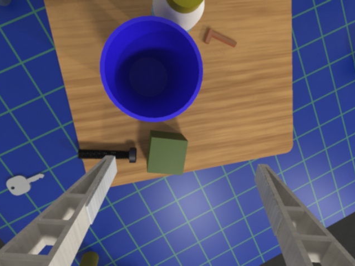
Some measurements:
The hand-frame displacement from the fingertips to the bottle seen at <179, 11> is 8 millimeters to the left, 73 millimeters up and 92 millimeters forward.
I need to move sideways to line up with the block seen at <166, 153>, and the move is 24 millimeters to the left.
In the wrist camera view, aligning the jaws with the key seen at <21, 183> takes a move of 195 millimeters to the left and 104 millimeters down.
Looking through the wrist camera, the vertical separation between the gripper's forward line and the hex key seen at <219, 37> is 46 millimeters up.
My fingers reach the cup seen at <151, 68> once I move 45 millimeters to the left, 14 millimeters up and 165 millimeters forward.
